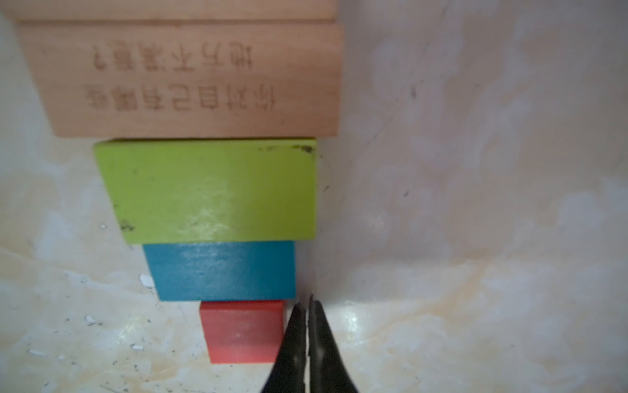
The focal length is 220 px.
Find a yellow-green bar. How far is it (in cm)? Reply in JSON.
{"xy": [190, 191], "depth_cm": 6.4}
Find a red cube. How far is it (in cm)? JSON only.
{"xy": [243, 326], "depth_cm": 8.0}
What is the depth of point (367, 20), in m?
0.062
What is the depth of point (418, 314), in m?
0.103
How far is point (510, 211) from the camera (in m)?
0.085
